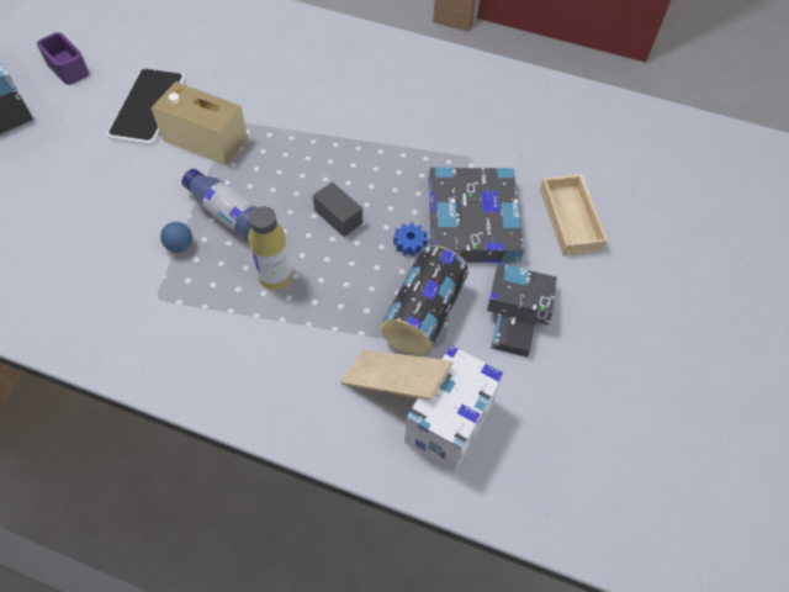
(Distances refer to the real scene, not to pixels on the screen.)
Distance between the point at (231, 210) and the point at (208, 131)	4.9 inches
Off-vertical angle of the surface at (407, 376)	52°
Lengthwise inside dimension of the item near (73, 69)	2.5 inches
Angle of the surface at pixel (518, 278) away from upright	73°
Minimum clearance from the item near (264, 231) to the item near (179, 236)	3.7 inches
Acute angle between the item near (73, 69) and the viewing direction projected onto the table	44°
